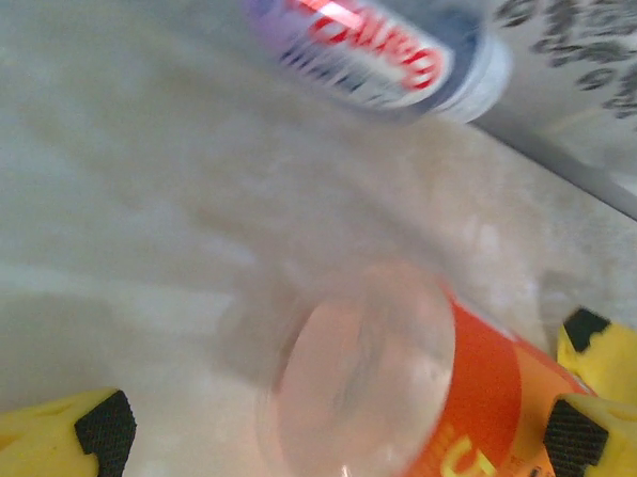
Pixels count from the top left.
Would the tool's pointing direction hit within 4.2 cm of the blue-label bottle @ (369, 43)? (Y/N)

N

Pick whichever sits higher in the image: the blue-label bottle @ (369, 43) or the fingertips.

the blue-label bottle @ (369, 43)

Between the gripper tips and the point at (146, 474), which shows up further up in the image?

the gripper tips

